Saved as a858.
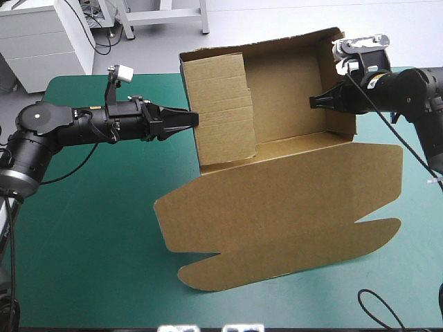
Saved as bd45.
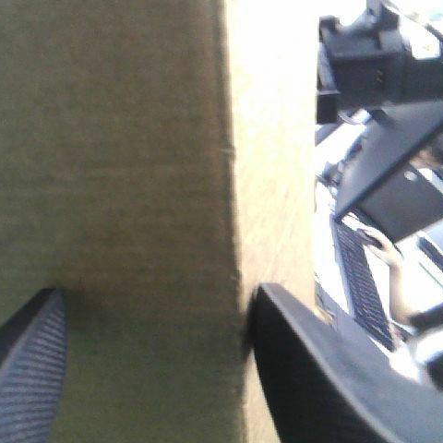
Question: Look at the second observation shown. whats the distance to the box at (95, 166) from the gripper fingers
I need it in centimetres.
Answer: 4.6

